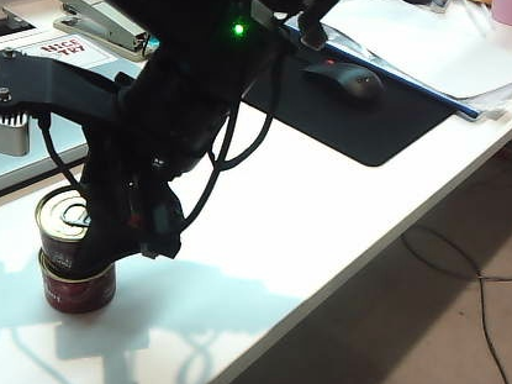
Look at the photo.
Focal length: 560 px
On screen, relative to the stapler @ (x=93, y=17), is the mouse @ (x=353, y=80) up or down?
Down.
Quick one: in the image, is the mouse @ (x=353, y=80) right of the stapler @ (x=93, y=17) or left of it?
Right.
